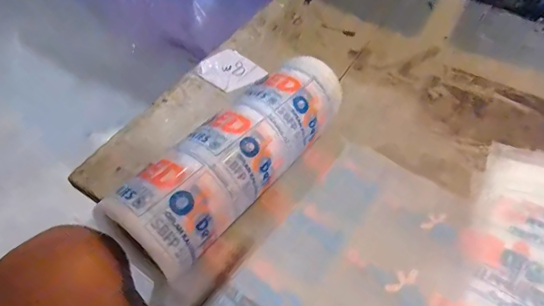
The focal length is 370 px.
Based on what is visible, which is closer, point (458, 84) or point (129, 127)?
point (129, 127)

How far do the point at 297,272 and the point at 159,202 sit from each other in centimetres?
18.2

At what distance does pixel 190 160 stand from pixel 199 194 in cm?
4.2

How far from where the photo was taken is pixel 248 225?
0.452 meters

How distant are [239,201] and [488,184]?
0.354 meters

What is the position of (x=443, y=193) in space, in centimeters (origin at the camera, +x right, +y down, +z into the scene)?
(23.4, 5.5, 50.5)

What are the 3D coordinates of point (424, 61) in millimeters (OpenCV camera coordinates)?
(286, -171, 692)

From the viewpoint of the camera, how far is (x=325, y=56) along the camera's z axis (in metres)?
0.685

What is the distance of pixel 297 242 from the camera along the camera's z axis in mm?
452

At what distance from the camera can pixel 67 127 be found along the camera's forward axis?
151.4 centimetres

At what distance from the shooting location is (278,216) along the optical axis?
46.8cm

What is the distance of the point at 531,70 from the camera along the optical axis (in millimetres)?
674

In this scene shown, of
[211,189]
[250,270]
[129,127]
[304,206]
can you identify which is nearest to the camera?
[211,189]

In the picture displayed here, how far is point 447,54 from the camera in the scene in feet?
2.304

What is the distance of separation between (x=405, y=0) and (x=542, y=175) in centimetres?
45.3

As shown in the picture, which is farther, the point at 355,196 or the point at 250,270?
the point at 355,196

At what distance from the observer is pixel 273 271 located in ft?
1.411

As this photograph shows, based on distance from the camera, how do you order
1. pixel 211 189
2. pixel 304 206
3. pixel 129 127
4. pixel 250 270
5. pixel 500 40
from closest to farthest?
pixel 211 189 → pixel 250 270 → pixel 304 206 → pixel 129 127 → pixel 500 40

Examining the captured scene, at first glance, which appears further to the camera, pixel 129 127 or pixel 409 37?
pixel 409 37

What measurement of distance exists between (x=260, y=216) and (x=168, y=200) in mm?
137

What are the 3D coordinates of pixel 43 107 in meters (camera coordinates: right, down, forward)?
(-0.859, -0.171, 1.392)

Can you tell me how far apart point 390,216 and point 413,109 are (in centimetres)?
22.2

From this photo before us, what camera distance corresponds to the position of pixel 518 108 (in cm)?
61.8
